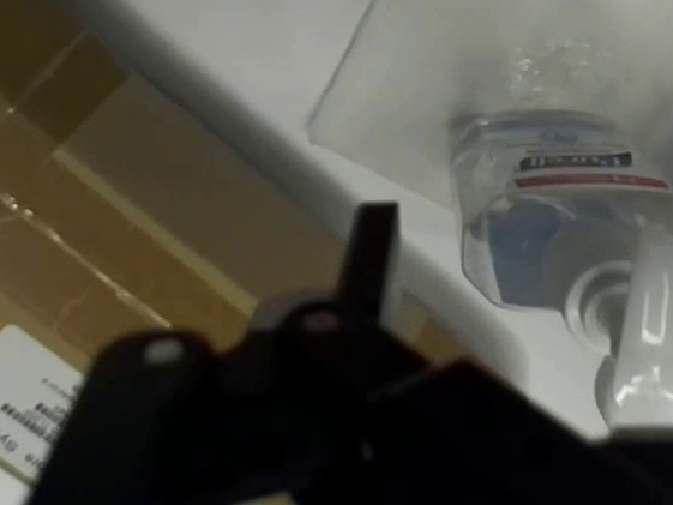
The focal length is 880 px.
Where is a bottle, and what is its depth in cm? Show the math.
Pixel: (582, 236)
Edges: (533, 308), (666, 179)
Apparent span = sqrt((666 - 533)**2 + (308 - 179)**2) = 185 px
Real span ~ 5.3 cm
Distance from the camera = focal length * real span / apparent span = 880 * 5.3 / 185 = 25.2 cm
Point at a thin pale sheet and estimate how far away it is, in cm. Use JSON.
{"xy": [528, 17], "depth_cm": 33.8}
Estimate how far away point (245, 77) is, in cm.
33.6
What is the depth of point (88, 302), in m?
0.29
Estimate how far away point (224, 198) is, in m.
0.30
